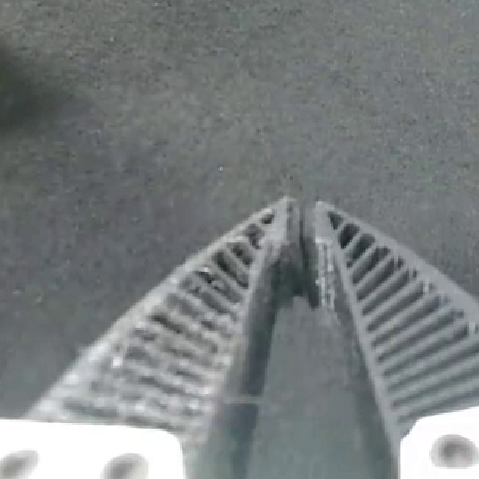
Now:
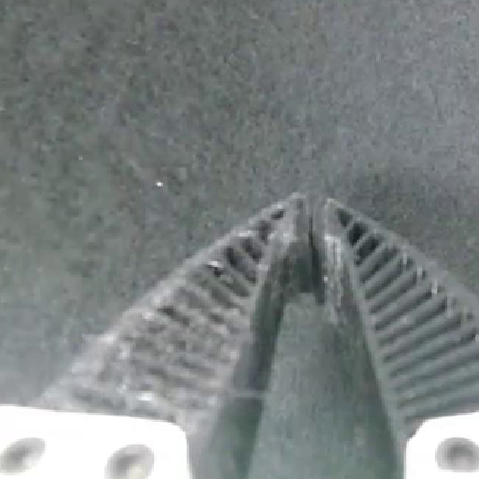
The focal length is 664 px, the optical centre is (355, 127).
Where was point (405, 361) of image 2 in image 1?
moved
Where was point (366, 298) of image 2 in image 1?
moved
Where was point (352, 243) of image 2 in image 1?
moved
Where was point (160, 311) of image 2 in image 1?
on the gripper
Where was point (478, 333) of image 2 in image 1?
moved
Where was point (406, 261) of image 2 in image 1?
moved
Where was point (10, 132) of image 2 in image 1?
out of view
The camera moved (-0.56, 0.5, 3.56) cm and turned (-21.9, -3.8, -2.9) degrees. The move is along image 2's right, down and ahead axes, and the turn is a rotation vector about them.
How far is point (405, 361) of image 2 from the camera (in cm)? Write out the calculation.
In image 1: it moved, so can't triangulate
Estimated depth ≈ 9.6 cm
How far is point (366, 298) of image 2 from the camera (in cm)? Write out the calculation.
In image 1: it moved, so can't triangulate
Estimated depth ≈ 11.0 cm
